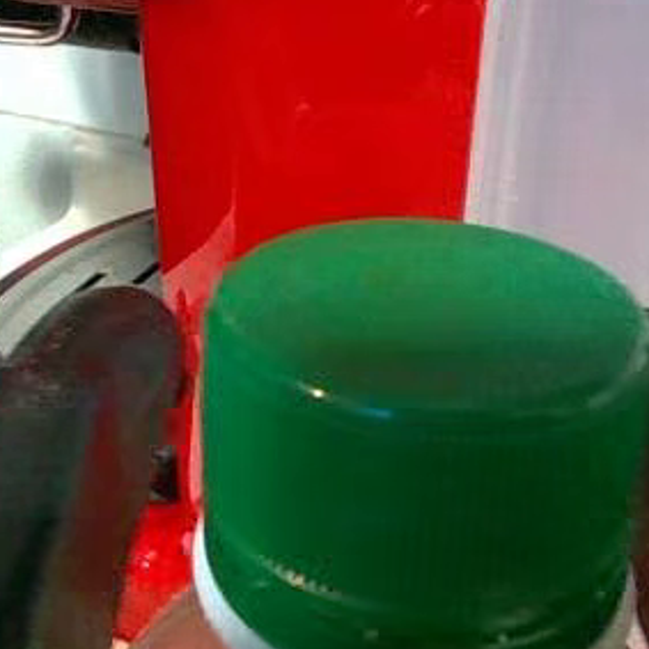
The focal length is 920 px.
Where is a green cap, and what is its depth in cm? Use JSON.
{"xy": [429, 388], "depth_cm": 6.1}
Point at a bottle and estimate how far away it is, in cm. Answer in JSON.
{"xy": [395, 638], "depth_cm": 6.3}
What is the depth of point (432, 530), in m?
0.060
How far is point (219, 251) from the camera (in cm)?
18.5
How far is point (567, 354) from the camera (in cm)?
6.6
